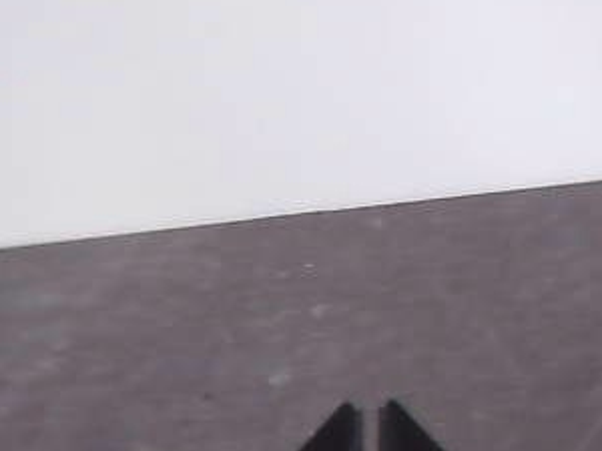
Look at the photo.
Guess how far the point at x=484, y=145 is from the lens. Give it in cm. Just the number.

73.7

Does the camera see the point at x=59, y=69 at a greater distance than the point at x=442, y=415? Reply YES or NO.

YES.

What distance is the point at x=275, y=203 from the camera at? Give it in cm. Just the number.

77.3

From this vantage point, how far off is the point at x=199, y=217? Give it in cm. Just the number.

78.3

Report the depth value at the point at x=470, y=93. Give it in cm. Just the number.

72.1

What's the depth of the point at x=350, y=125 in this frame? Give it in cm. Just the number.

74.0

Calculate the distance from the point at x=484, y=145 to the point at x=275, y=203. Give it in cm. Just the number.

18.3

